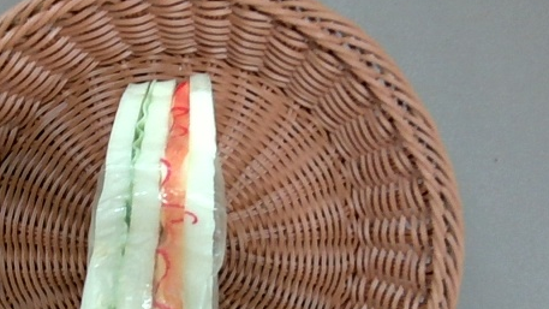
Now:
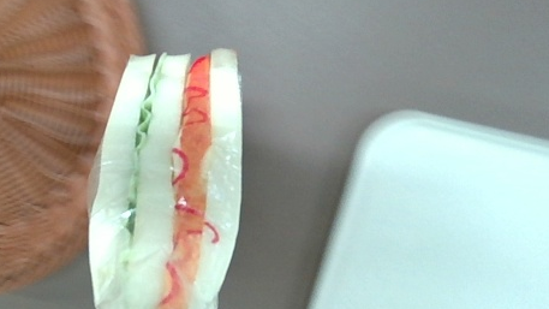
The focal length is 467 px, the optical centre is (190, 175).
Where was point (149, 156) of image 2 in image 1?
moved
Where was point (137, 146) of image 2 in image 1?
moved
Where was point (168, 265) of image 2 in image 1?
moved
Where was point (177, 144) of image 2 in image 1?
moved
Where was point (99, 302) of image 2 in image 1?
moved
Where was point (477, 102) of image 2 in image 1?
out of view
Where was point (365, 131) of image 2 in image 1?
out of view
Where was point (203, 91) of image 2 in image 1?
moved
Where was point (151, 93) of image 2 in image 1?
moved
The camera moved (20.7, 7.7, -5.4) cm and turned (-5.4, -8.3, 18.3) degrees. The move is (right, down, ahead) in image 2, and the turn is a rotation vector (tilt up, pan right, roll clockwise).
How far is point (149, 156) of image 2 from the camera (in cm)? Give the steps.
Same point in image 1: it moved, so can't triangulate
Depth ≈ 16.1 cm
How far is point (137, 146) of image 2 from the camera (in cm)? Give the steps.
Same point in image 1: it moved, so can't triangulate
Depth ≈ 16.4 cm
